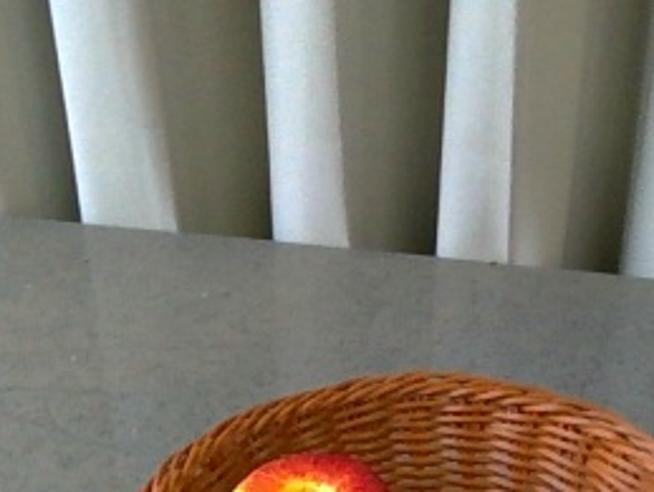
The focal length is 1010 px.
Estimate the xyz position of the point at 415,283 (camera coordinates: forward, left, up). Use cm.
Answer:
(68.5, -6.0, -2.6)

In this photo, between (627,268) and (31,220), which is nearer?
(627,268)

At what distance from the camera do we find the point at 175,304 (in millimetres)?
666

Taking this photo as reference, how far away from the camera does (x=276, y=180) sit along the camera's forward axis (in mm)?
731

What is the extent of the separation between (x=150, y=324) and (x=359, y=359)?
14.0 cm

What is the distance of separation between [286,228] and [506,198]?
167 millimetres

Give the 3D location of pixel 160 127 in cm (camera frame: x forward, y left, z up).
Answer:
(72.1, 11.5, 8.1)

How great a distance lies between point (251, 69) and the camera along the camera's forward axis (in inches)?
28.83

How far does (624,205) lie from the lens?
70.4 centimetres

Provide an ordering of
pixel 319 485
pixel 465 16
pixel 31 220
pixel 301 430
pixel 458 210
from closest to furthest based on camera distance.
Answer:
pixel 319 485 < pixel 301 430 < pixel 465 16 < pixel 458 210 < pixel 31 220

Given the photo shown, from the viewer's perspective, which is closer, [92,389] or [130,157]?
[92,389]

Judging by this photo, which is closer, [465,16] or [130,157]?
[465,16]

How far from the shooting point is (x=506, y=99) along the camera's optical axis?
2.106ft

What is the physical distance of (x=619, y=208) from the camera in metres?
0.703

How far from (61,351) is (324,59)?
247 millimetres

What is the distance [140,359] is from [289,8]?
240mm

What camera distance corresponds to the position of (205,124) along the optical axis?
2.438 feet

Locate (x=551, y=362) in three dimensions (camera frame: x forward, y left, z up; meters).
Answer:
(0.588, -0.133, -0.069)

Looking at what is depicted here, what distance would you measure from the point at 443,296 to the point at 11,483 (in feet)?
0.989

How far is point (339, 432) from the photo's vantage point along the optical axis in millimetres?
438

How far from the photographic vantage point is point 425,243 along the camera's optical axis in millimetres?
762

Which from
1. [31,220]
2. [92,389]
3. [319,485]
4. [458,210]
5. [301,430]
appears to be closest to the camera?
[319,485]

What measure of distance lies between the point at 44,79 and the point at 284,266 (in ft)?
0.744
